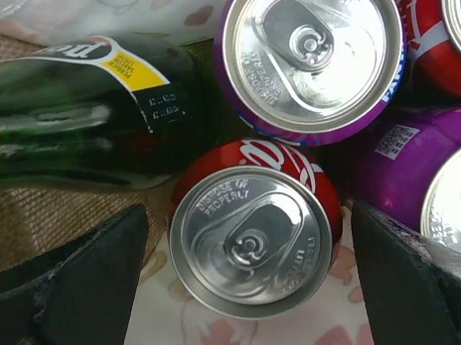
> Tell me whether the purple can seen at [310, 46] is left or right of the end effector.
Right.
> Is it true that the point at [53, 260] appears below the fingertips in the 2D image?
Yes.
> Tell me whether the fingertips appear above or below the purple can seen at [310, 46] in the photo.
Below.
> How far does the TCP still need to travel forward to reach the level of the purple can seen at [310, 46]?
About 2 cm.
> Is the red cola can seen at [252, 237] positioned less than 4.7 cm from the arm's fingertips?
Yes.
